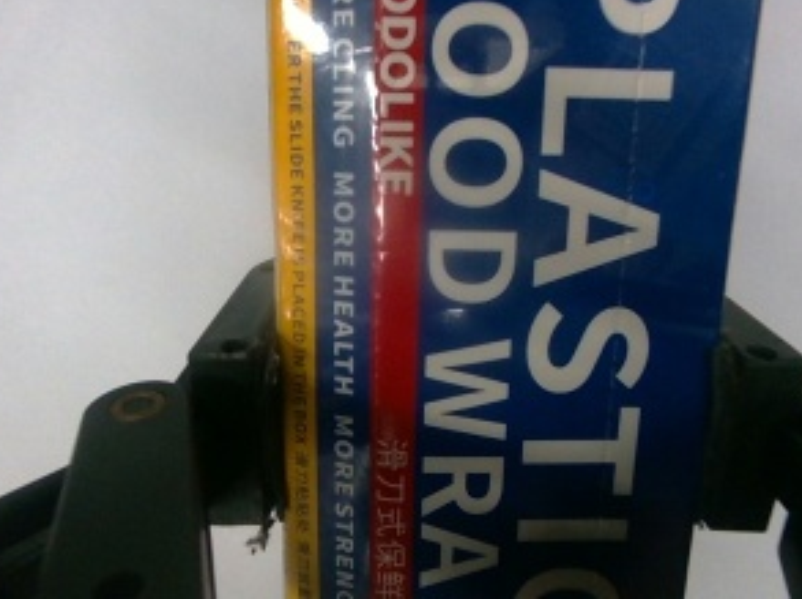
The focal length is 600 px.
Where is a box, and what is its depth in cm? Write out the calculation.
Position in the image: (513, 272)
Opposite edges: (280, 270), (723, 270)
Apparent size = 723 - 280 = 443 px
True size ≈ 4.5 cm
Distance from the camera = focal length × true size / apparent size = 600 × 4.5 / 443 = 6.1 cm
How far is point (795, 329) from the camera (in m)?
0.209
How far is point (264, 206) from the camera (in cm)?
21.1
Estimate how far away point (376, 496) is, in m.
0.066
